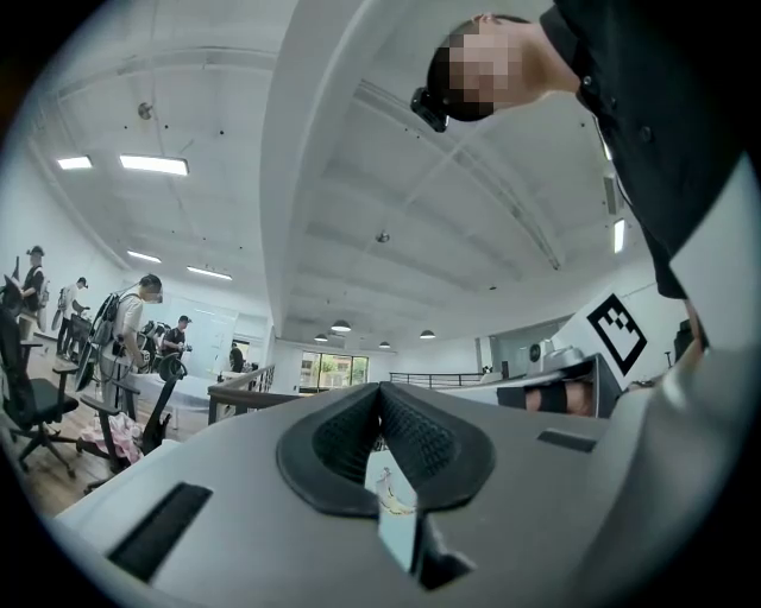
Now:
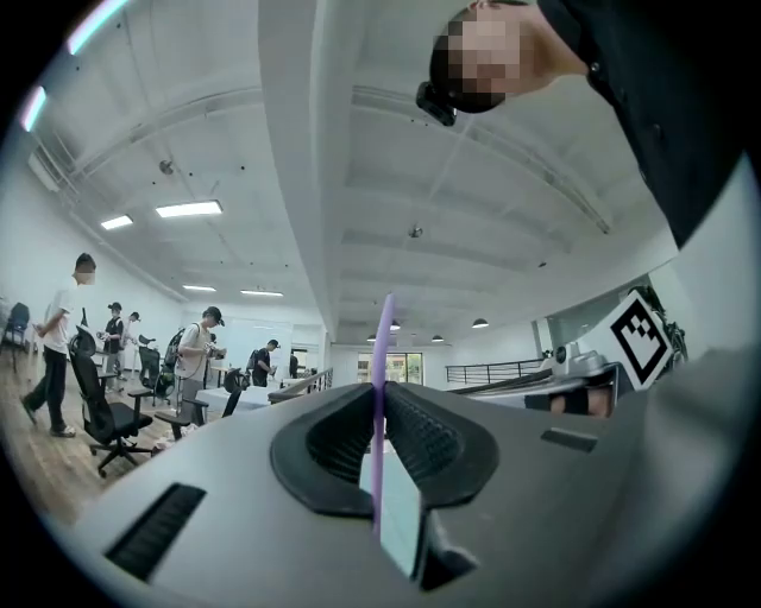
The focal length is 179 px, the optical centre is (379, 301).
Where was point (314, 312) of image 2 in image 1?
[263, 303]
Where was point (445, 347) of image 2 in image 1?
[391, 354]
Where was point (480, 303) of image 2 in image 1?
[431, 315]
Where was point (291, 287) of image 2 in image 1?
[242, 272]
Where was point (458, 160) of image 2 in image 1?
[437, 178]
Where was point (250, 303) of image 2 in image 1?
[194, 282]
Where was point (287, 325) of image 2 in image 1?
[231, 313]
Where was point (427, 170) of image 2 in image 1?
[406, 180]
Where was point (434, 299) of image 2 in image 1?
[387, 306]
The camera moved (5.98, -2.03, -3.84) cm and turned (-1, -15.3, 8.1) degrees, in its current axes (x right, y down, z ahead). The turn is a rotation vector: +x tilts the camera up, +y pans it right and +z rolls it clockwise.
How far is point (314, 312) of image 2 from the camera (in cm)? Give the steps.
Same point in image 1: (263, 303)
Lens distortion: too large to triangulate
Depth ≈ 549.5 cm
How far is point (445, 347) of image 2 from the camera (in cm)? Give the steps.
Same point in image 1: (391, 354)
Lens distortion: small
With the camera's turn undone = (391, 354) rotated by (1, 15.3, -8.1) degrees = (449, 348)
Shift in x = 449 - 445 = 4 px, too small to triangulate
Depth ≈ 722.6 cm
